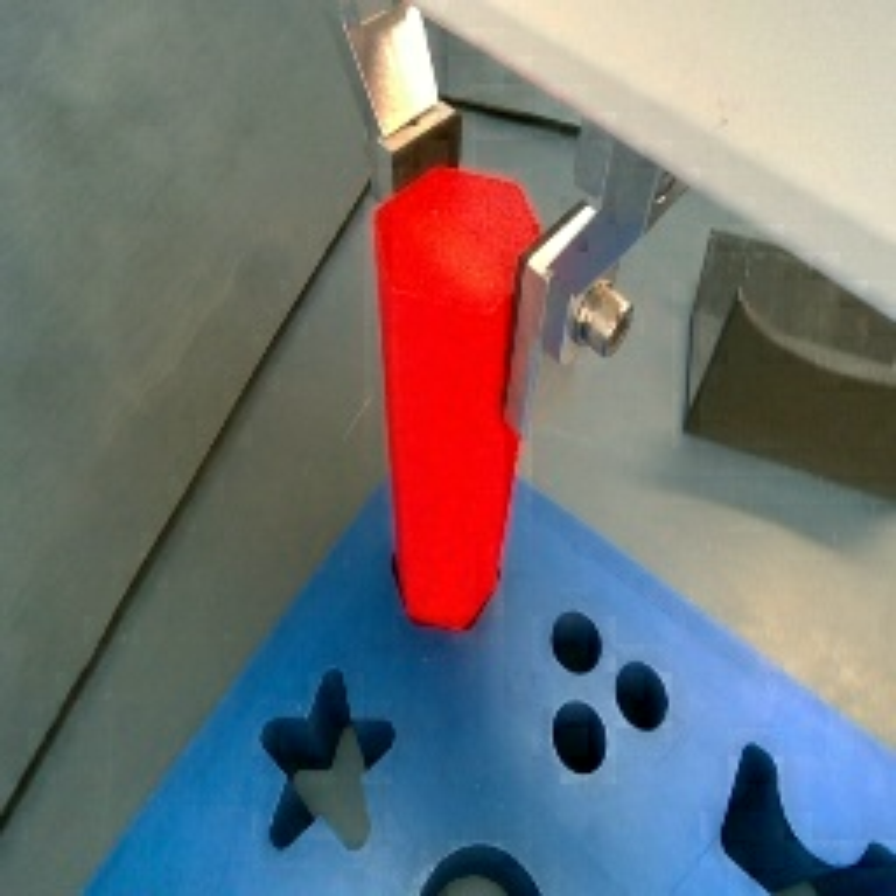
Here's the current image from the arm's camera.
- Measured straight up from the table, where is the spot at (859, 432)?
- around 31 mm
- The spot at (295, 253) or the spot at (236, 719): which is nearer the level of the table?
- the spot at (295, 253)
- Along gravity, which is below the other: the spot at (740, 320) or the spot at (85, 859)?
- the spot at (85, 859)
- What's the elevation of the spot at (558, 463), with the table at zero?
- around 0 mm
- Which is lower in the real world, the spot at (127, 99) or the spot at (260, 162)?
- the spot at (260, 162)
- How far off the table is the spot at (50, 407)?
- around 58 mm
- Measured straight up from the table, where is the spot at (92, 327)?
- around 63 mm
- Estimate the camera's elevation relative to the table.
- around 245 mm
